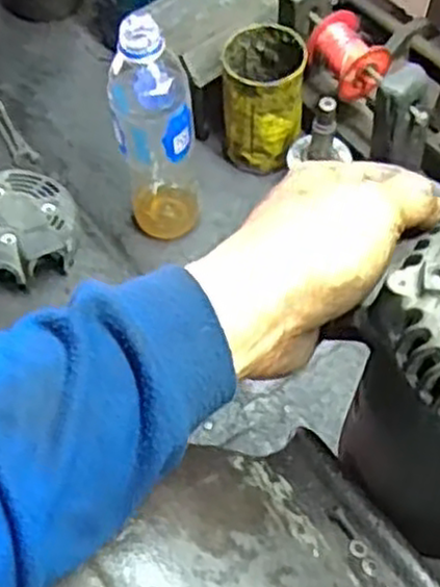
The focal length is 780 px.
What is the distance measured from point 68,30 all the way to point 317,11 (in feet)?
1.024

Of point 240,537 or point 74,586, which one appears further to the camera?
point 240,537

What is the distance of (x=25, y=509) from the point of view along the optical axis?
24.9 centimetres

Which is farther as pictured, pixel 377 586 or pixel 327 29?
pixel 327 29

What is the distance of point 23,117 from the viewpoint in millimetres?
819

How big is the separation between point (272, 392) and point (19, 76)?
0.457 meters

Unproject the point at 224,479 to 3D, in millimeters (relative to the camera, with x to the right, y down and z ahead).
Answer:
(2, 86, 358)

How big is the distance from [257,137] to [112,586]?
0.519 meters

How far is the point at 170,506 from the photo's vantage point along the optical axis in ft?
1.089

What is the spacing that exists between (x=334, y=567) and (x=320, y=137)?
0.437 m

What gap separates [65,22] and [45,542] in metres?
0.762

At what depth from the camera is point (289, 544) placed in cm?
34.8

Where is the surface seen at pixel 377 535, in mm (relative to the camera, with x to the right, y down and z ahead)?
(79, 122, 388)

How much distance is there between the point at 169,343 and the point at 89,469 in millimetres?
53

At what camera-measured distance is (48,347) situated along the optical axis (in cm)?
27.7

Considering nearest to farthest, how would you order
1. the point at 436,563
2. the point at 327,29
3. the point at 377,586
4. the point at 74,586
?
the point at 74,586 < the point at 377,586 < the point at 436,563 < the point at 327,29

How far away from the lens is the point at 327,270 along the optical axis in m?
0.313

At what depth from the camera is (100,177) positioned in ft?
2.550

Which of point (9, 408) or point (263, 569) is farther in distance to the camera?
point (263, 569)

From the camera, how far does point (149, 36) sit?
571 mm

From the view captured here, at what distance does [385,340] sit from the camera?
13.23 inches

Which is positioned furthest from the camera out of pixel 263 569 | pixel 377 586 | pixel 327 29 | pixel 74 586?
pixel 327 29

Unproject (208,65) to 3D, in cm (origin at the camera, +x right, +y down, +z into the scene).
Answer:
(-1.1, -20.9, 74.4)
